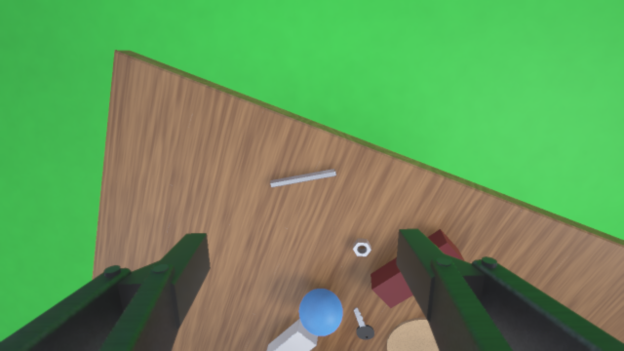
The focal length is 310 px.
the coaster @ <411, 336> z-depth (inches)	17.2
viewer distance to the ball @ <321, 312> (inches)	15.1
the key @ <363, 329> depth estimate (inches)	17.5
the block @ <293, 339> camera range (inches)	17.3
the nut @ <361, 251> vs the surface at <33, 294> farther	surface at <33, 294>
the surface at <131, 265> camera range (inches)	18.0
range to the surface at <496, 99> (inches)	36.4
